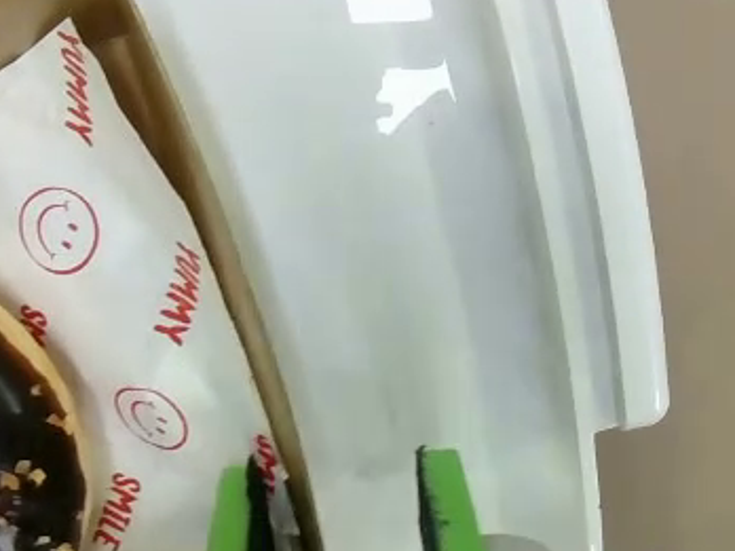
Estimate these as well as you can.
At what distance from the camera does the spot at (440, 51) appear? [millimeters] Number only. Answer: 139
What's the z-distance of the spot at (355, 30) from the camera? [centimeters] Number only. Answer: 13.8
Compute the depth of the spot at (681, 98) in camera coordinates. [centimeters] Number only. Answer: 15.2
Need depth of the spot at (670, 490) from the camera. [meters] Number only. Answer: 0.180
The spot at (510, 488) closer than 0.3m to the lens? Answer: yes
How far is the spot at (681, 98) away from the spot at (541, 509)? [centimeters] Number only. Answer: 9.5
